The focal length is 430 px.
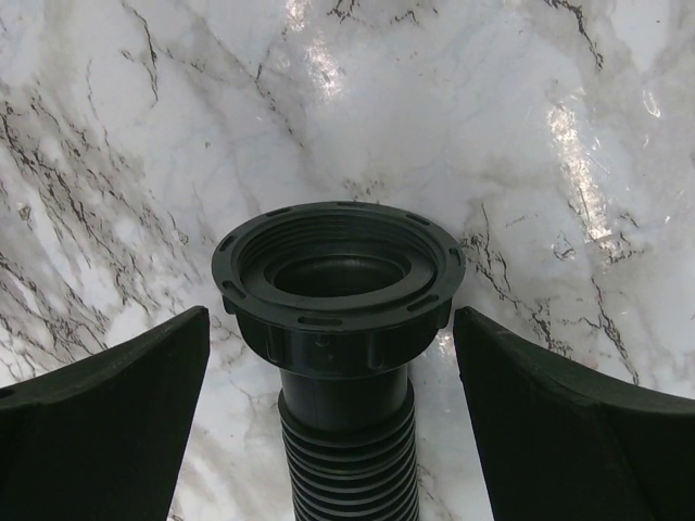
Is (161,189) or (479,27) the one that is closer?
(479,27)

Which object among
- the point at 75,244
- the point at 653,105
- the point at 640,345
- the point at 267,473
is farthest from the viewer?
the point at 267,473

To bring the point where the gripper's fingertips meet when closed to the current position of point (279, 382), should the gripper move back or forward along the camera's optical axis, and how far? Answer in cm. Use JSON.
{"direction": "forward", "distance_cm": 3.0}

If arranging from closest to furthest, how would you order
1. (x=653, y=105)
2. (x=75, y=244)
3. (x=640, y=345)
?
(x=653, y=105) < (x=640, y=345) < (x=75, y=244)

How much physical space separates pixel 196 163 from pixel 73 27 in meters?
0.061

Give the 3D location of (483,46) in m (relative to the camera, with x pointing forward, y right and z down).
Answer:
(0.129, 0.041, -0.067)

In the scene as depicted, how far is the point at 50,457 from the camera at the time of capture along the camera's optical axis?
0.230 ft

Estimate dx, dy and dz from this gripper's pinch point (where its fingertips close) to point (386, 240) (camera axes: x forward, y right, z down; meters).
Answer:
(-0.013, 0.018, -0.027)

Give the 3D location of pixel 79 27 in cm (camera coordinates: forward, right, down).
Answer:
(14.7, -9.4, -8.3)

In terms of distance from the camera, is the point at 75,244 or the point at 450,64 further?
the point at 75,244

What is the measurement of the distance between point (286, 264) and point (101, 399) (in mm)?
64

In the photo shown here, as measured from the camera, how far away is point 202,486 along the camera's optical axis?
0.205 metres

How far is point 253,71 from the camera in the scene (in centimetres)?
14.2

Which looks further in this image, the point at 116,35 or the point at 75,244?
the point at 75,244

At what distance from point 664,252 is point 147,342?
0.529 ft

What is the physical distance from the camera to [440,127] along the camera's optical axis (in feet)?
0.454

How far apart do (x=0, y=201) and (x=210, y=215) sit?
0.303ft

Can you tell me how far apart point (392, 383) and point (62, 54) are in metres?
0.161

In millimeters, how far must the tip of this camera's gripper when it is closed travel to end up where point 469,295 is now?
51

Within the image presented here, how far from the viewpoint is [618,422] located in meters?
0.060

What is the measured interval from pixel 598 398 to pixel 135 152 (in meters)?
0.163

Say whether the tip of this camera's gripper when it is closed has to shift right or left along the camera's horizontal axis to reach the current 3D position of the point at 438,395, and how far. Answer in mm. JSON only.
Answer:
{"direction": "right", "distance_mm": 41}

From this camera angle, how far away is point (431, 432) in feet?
0.574

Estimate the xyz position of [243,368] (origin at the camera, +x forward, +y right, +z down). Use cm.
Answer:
(18.0, -4.5, 4.4)

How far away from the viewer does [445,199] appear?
0.145 metres

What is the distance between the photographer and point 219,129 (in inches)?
5.90

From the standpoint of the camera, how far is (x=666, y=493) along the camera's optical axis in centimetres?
5.6
